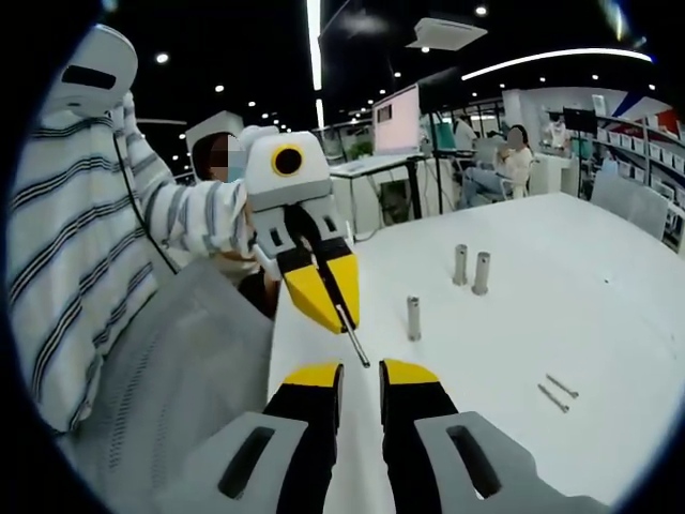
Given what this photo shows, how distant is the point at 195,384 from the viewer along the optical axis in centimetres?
17.8

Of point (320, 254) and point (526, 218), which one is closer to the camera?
point (320, 254)

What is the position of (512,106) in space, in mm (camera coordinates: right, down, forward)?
(3784, -3713, 3440)

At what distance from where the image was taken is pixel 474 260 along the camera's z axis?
0.39 m

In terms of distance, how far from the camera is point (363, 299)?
36.5 cm

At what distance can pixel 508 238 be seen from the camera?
1.430ft

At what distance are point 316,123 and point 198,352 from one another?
5.89 metres

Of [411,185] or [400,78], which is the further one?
[400,78]

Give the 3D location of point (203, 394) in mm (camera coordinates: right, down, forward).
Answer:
(-167, 148, 179)

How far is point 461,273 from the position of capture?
1.091 ft

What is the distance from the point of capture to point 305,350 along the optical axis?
0.29m

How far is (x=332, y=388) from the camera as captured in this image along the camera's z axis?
8.1cm

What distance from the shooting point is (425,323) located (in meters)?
0.29

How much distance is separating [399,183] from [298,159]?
2.42m

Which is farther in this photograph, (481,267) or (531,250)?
(531,250)

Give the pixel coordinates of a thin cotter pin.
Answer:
[351,341]

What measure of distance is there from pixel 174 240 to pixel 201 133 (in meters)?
5.06

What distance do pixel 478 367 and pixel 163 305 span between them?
14.69 inches
